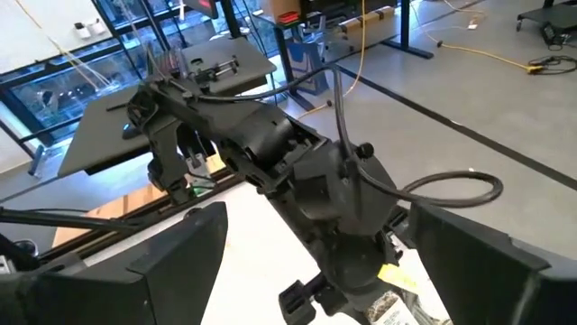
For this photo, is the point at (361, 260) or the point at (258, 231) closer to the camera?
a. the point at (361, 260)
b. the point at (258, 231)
a. the point at (361, 260)
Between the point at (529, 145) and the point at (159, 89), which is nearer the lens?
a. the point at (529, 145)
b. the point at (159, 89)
b. the point at (159, 89)
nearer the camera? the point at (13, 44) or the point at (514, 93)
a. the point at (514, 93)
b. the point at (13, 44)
a. the point at (514, 93)
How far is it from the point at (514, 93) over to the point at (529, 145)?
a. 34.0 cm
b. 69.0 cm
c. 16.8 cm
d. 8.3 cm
b. 69.0 cm
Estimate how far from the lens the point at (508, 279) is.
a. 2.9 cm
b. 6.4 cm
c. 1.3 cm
b. 6.4 cm
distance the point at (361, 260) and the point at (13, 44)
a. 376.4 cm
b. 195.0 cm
a. 376.4 cm
